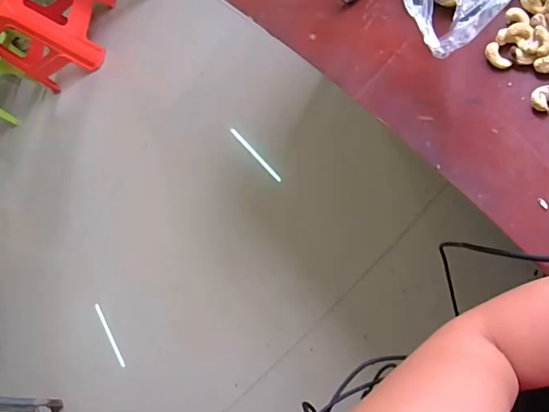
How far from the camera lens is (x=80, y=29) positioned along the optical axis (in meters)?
1.811

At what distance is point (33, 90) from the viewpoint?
7.144 feet

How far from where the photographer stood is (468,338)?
1.003 feet

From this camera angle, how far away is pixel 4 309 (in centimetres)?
190.5

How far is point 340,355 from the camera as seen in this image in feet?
3.318
